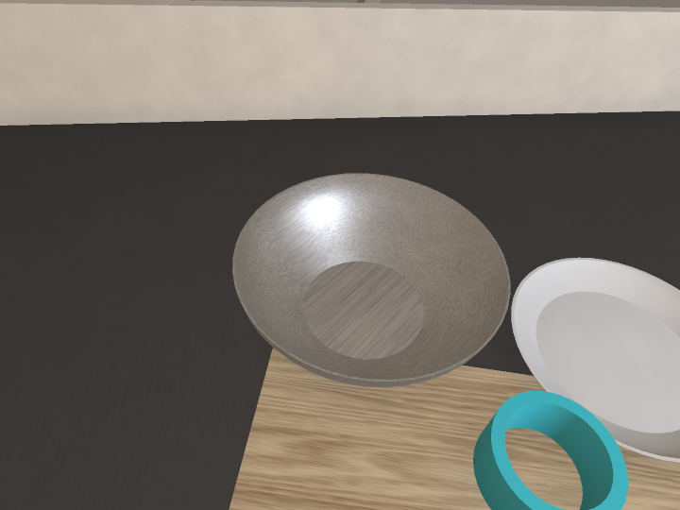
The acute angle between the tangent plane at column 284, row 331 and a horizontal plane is 44°.
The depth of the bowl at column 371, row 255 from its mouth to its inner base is 3 inches.
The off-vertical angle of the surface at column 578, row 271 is 54°.
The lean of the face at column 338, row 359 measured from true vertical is 53°.
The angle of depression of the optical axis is 47°.
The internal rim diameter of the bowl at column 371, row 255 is 10 inches.
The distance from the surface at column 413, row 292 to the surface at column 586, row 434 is 8 inches.
